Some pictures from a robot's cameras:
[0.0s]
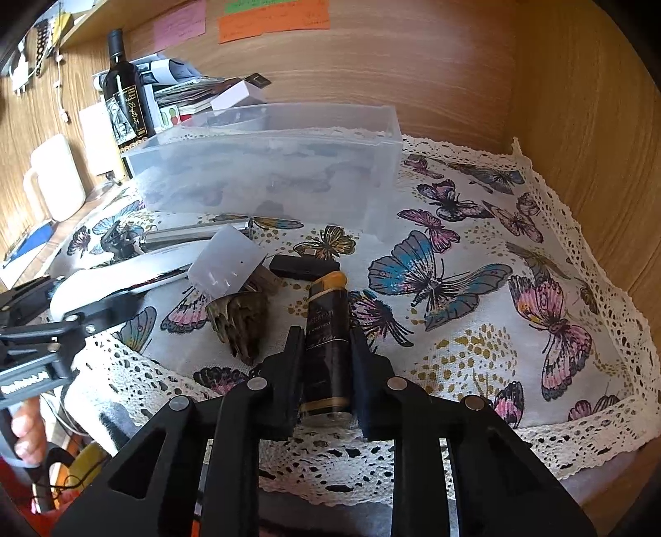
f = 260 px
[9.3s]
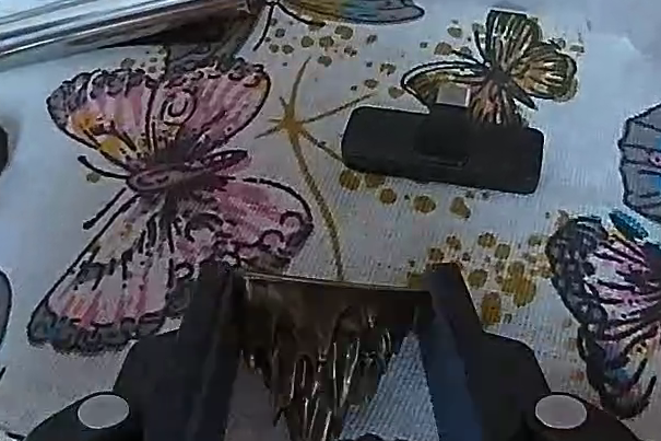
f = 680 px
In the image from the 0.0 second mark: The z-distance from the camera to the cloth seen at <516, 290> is 122 millimetres.
